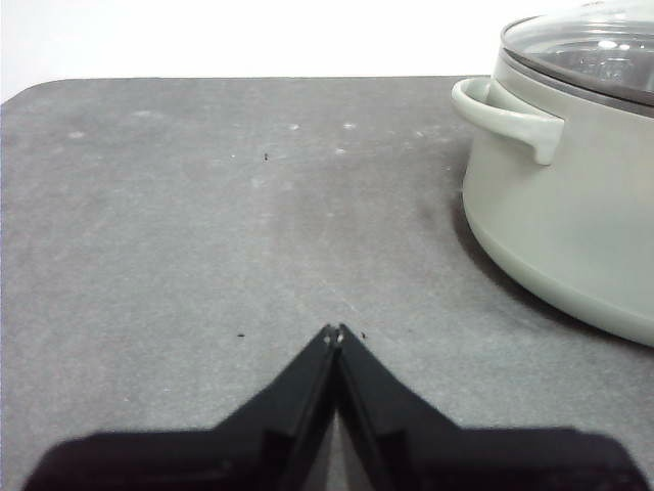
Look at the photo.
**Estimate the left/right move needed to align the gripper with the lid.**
19.5 centimetres to the right

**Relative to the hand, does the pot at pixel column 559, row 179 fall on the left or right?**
right

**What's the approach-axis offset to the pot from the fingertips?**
11.9 centimetres

